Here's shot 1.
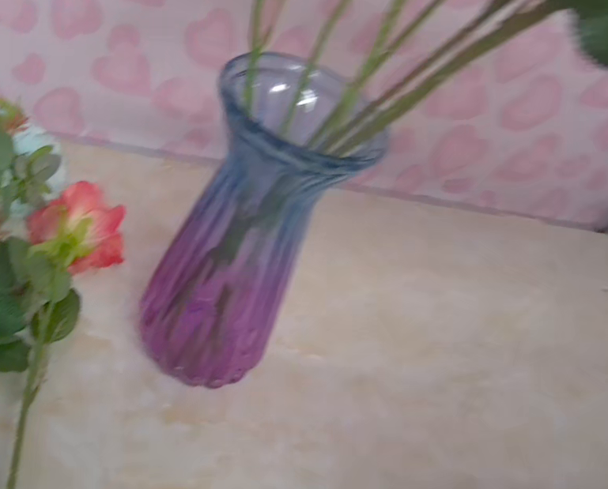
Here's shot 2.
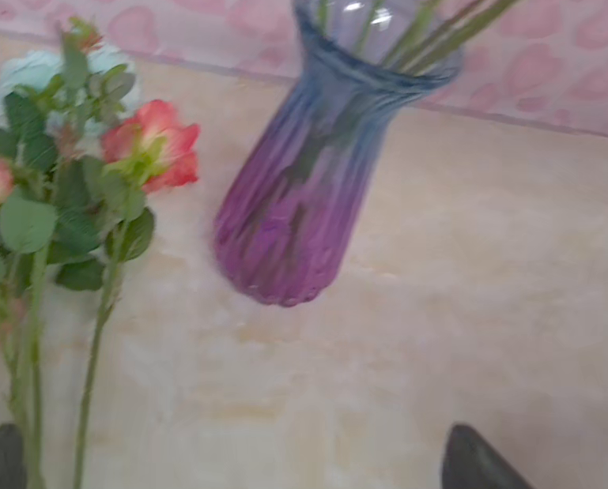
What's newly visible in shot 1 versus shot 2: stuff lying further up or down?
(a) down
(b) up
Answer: b
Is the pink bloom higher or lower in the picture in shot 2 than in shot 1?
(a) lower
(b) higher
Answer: b
